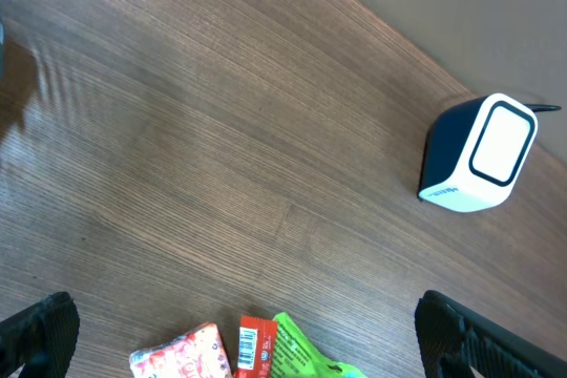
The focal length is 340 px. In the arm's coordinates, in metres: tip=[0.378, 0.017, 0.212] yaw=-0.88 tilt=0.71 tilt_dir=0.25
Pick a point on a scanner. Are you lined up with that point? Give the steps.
Scanner: at (484, 155)
Spot straight below the gripper: (160, 266)
Error right in the picture ~ 0.332 m
Error up in the picture ~ 0.120 m
Picture right, in the arm's axes = (cos(yaw), sin(yaw)) = (cos(-0.88), sin(-0.88)) = (0.637, -0.771)
Picture up, in the arm's axes = (-sin(yaw), cos(yaw)) = (0.771, 0.637)
Move = error right * picture right + error up * picture up = 0.332 * (0.637, -0.771) + 0.120 * (0.771, 0.637) = (0.304, -0.180) m
Goal = tip + move = (0.378, 0.017) + (0.304, -0.180) = (0.682, -0.163) m
Length of the move = sqrt(0.304**2 + (-0.180)**2) = 0.353 m
Lined up (within 0.02 m)? 0.353 >= 0.02, so no
